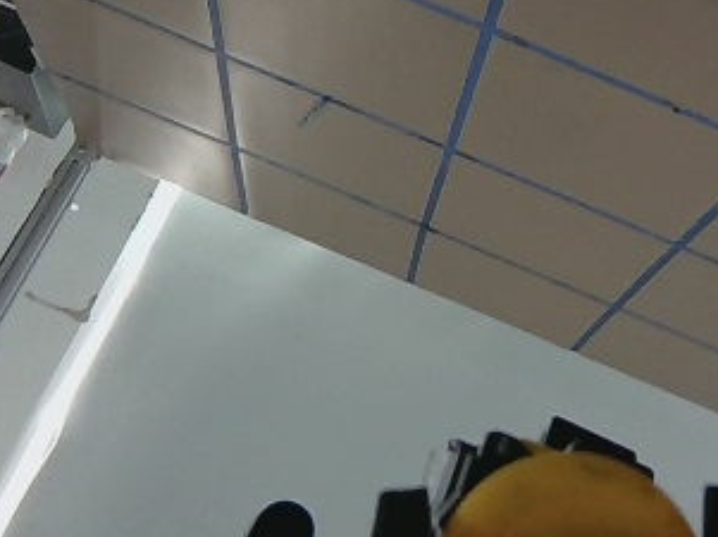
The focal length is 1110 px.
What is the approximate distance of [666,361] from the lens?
53.95 inches

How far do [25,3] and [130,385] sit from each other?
143.7 centimetres

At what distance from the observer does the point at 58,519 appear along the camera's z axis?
7.964 feet

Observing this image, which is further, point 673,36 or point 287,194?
point 287,194

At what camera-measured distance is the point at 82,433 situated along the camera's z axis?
2.46 metres

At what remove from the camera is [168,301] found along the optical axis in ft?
8.20

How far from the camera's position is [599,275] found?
1.19m

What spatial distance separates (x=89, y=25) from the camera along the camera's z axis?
112.3 centimetres

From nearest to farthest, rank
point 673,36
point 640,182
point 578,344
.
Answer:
point 673,36
point 640,182
point 578,344

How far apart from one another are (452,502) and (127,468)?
223.7 centimetres

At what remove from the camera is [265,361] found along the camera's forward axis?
8.062 ft

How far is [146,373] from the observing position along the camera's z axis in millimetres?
2473

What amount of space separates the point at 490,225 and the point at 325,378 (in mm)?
1302

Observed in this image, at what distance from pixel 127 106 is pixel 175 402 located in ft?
4.10

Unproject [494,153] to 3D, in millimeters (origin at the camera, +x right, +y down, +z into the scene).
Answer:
(125, -106, 1018)

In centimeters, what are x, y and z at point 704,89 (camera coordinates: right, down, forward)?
(24.8, -12.8, 77.1)

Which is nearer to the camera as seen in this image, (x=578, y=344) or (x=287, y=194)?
(x=287, y=194)

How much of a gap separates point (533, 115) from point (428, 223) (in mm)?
356

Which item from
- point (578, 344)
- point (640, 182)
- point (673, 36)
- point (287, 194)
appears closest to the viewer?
point (673, 36)

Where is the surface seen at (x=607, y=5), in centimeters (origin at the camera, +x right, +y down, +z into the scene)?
(16.7, -17.7, 72.5)

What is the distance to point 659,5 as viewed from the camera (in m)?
0.70

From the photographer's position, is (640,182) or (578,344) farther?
(578,344)

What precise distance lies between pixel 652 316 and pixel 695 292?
125 millimetres
